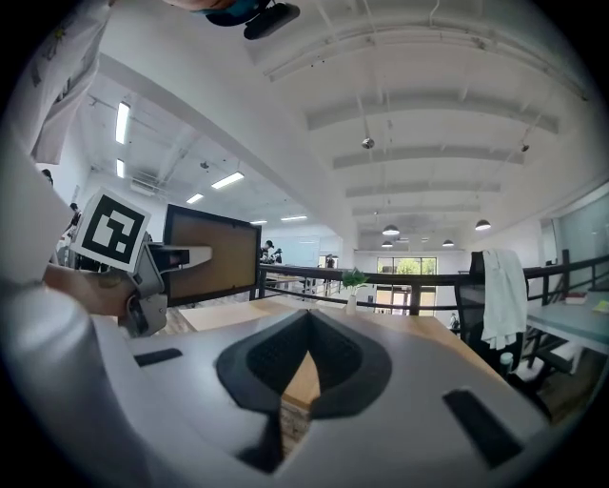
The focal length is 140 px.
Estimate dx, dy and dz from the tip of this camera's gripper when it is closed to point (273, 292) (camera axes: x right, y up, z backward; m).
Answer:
(-0.344, -0.472, -1.274)

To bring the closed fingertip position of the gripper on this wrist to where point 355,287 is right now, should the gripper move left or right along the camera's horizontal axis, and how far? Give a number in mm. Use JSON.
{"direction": "right", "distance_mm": 275}

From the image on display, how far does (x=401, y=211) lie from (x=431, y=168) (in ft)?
6.54

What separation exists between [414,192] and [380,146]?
2057 millimetres

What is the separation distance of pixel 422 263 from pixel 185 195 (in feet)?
33.53

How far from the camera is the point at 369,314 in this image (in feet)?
2.70

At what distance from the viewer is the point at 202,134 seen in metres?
2.24

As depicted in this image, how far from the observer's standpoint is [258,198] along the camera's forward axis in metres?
5.38

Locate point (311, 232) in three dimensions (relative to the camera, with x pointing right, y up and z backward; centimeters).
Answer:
(14.2, 34.5, -610.6)

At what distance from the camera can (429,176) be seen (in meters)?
3.13

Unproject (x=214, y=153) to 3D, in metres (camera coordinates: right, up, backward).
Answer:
(-2.363, 2.172, -2.921)

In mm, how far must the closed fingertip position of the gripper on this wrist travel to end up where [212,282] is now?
180

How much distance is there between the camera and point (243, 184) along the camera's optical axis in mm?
4390

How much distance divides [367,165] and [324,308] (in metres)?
3.63

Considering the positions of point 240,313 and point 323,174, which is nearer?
point 240,313

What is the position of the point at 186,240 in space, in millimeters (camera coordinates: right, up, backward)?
(-175, -1, -170)

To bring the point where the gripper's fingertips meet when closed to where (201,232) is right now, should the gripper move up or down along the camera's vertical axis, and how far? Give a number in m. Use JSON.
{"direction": "up", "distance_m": 0.065}

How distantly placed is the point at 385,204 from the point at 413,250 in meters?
2.56

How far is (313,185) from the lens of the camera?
266.9 cm

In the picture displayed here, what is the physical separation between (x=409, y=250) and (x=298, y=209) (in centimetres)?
509.8

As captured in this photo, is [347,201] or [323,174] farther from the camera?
[347,201]

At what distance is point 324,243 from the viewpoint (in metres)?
5.96

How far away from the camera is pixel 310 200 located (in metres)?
2.57

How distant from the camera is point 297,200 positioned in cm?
247.2

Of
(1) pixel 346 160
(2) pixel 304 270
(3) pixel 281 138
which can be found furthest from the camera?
(1) pixel 346 160

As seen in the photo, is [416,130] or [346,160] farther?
[346,160]

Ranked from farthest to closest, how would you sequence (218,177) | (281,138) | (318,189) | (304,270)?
(218,177) > (318,189) > (281,138) > (304,270)
